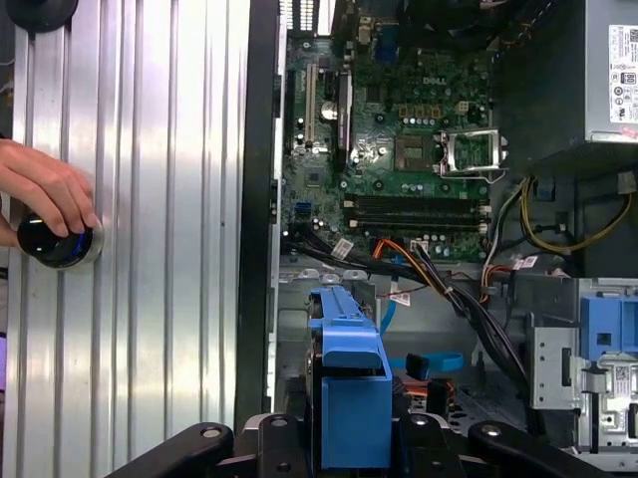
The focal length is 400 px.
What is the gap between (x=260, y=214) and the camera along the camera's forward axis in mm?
272

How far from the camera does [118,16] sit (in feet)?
1.488

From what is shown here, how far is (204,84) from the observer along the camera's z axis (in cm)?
45.3

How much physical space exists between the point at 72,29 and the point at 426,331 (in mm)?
534

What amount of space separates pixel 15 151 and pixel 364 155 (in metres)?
0.348

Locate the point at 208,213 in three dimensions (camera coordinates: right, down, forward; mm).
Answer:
(-122, -34, 448)

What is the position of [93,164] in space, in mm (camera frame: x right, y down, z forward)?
(-252, -89, 443)

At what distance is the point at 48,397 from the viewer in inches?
16.96

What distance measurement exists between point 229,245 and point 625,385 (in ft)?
1.236

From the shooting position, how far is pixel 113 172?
444 millimetres

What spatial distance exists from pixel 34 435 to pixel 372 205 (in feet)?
1.467

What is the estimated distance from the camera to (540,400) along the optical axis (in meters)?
0.289

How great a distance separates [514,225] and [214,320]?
353mm

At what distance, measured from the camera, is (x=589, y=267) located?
1.383ft

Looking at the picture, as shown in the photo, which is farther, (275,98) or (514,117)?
(514,117)

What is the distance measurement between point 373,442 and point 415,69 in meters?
0.425

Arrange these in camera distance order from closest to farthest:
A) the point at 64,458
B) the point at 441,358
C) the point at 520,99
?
the point at 441,358
the point at 520,99
the point at 64,458

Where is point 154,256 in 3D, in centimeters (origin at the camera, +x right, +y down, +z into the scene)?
(-18.2, 1.5, 44.2)

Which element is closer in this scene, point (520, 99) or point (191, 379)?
point (520, 99)

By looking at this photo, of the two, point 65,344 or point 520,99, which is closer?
point 520,99

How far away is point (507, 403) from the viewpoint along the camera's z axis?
0.385m

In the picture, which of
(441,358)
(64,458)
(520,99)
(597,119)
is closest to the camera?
(441,358)

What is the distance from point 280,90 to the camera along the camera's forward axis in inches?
11.04
